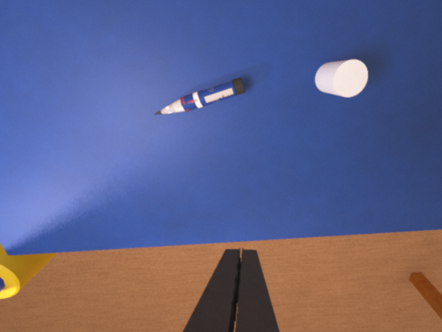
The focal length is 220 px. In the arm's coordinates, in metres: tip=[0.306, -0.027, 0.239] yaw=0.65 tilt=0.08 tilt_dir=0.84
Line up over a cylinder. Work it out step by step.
Cylinder: pixel (342, 77)
Where the gripper would land: (240, 147)
Error right in the picture ≈ 0.105 m
Error up in the picture ≈ 0.094 m
Picture right, in the arm's axes = (cos(yaw), sin(yaw)) = (cos(0.65), sin(0.65)) = (0.796, 0.605)
Picture up, in the arm's axes = (-sin(yaw), cos(yaw)) = (-0.605, 0.796)
Move = error right × picture right + error up × picture up = 0.105 × (0.796, 0.605) + 0.094 × (-0.605, 0.796) = (0.027, 0.138) m
Target = tip + move = (0.306, -0.027) + (0.027, 0.138) = (0.333, 0.111) m
Length of the move = √(0.027² + 0.138²) = 0.141 m
Lined up already (within 0.02 m)? 0.141 ≥ 0.02, so no
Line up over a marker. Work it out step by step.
Marker: pixel (205, 96)
Where the gripper would land: (240, 147)
Error right in the picture ≈ -0.040 m
Error up in the picture ≈ 0.071 m
Picture right, in the arm's axes = (cos(yaw), sin(yaw)) = (cos(0.65), sin(0.65)) = (0.796, 0.605)
Picture up, in the arm's axes = (-sin(yaw), cos(yaw)) = (-0.605, 0.796)
Move = error right × picture right + error up × picture up = -0.040 × (0.796, 0.605) + 0.071 × (-0.605, 0.796) = (-0.075, 0.032) m
Target = tip + move = (0.306, -0.027) + (-0.075, 0.032) = (0.231, 0.005) m
Length of the move = √((-0.075)² + 0.032²) = 0.082 m
Lined up already (within 0.02 m)? 0.082 ≥ 0.02, so no
